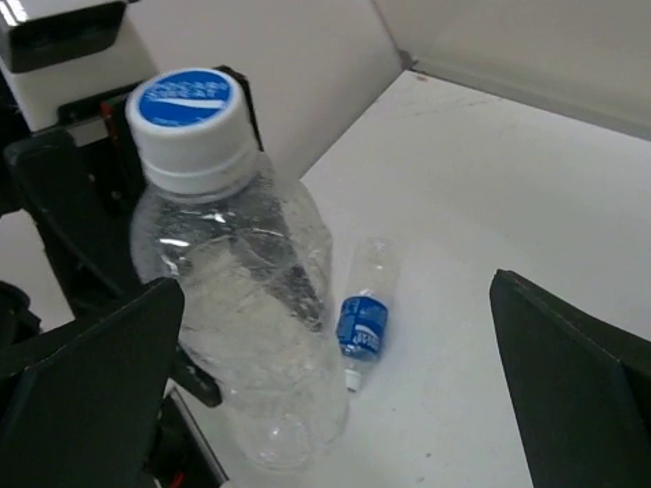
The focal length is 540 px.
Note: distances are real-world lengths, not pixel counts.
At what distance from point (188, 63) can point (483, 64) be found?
494mm

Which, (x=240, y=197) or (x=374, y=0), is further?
(x=374, y=0)

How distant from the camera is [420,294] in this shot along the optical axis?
0.73 m

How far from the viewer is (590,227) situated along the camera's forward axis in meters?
0.66

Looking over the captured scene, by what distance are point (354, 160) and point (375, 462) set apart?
515 mm

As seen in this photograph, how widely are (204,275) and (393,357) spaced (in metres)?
0.56

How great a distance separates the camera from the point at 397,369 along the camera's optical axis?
27.14 inches

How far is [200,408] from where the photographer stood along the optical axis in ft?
2.70

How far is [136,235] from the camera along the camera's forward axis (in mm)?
172

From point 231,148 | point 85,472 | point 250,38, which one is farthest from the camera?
point 250,38

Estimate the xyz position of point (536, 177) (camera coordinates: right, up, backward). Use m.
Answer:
(0.297, 0.094, -0.741)

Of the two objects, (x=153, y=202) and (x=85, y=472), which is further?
(x=153, y=202)

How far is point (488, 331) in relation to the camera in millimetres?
654

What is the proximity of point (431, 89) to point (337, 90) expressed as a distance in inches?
7.83

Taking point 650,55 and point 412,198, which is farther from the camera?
point 412,198

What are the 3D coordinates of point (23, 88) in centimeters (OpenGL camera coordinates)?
(-11.7, 6.1, -21.2)

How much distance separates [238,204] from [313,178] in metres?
0.83

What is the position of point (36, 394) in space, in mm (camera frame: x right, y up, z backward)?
(-44, -23, -86)

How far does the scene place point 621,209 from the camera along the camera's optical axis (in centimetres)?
64.9

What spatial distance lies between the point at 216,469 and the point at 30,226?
0.46 m

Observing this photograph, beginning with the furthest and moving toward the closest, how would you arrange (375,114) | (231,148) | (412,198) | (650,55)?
(375,114) → (412,198) → (650,55) → (231,148)

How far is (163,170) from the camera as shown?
0.499ft

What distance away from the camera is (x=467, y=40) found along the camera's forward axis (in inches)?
34.65
